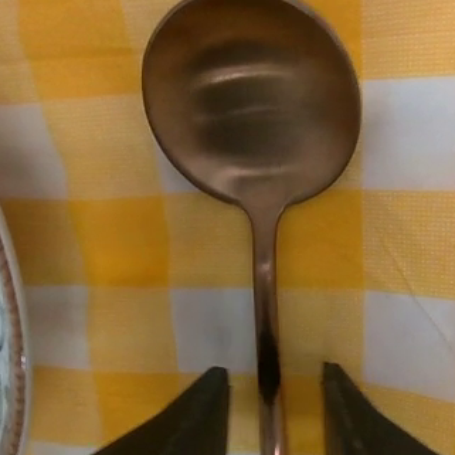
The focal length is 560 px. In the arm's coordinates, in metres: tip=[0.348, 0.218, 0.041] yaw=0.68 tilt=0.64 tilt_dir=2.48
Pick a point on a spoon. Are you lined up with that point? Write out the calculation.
Spoon: at (251, 95)
Spot straight below the gripper: (276, 375)
Offset right in the picture ≈ 0.000 m
Offset up in the picture ≈ 0.068 m
Picture right, in the arm's axes = (cos(yaw), sin(yaw)) = (cos(0.68), sin(0.68)) = (0.778, 0.629)
Picture up, in the arm's axes = (-sin(yaw), cos(yaw)) = (-0.629, 0.778)
Move = offset right × picture right + offset up × picture up = 0.000 × (0.778, 0.629) + 0.068 × (-0.629, 0.778) = (-0.043, 0.053) m
Target = tip + move = (0.348, 0.218) + (-0.043, 0.053) = (0.305, 0.271) m
Distance to move = √((-0.043)² + 0.053²) = 0.068 m
Lined up (within 0.02 m)? 0.068 ≥ 0.02, so no
